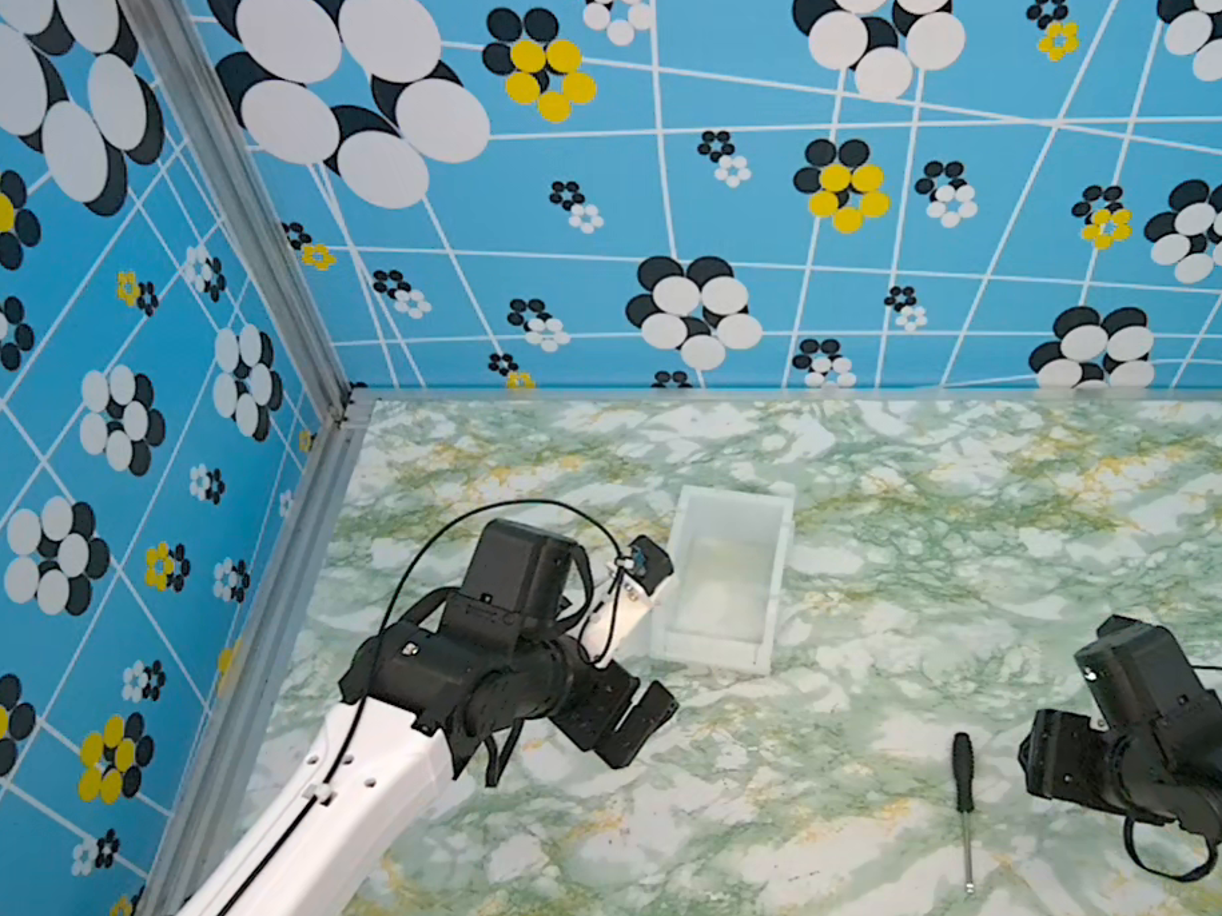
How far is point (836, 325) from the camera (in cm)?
119.5
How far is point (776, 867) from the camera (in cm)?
86.5
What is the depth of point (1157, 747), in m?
0.639
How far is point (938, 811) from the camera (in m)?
0.897
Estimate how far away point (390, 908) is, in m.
0.843
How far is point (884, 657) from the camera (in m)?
0.992
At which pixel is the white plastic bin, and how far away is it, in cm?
(729, 545), 107.8 cm
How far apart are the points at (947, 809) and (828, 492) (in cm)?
38.3
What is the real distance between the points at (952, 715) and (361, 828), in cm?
61.7
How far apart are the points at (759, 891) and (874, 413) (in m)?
0.591
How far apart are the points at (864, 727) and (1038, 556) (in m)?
0.287
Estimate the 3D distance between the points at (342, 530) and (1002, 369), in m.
0.817
